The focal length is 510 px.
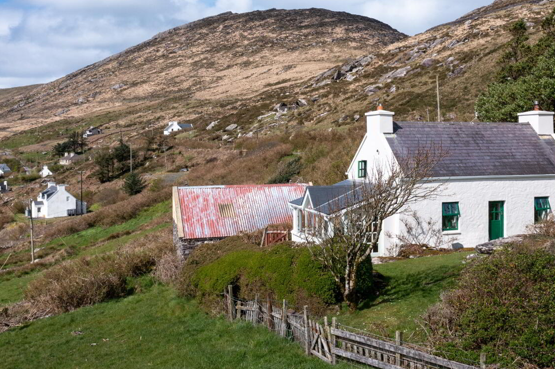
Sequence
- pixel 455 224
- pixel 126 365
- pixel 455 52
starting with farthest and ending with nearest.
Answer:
pixel 455 52 → pixel 455 224 → pixel 126 365

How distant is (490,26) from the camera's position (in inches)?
2923

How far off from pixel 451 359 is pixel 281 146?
40360mm

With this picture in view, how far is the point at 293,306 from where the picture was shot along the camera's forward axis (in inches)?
585

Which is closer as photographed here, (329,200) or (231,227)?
(329,200)

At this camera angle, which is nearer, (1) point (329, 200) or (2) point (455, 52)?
(1) point (329, 200)

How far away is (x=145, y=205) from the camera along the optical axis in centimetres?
4914

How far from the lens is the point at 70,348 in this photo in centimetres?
1731

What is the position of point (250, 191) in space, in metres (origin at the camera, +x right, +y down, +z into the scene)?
(-1.38, 0.34, 27.76)

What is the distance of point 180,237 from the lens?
24958mm

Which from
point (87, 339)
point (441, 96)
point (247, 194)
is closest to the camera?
point (87, 339)

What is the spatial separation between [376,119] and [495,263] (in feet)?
46.0

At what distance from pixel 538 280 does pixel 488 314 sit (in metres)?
1.26

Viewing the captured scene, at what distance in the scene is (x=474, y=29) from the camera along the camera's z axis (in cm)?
7610

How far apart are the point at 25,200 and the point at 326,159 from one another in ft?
164

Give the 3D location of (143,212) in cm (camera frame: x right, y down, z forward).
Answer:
(-1200, 246, 4772)

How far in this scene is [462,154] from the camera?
75.3ft

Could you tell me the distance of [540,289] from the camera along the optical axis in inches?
358

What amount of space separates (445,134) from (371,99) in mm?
39538

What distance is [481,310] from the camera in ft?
30.5

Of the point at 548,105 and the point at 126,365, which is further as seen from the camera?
the point at 548,105

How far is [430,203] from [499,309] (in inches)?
504

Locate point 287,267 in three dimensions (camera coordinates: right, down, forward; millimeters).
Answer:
(328, 2488, 15656)
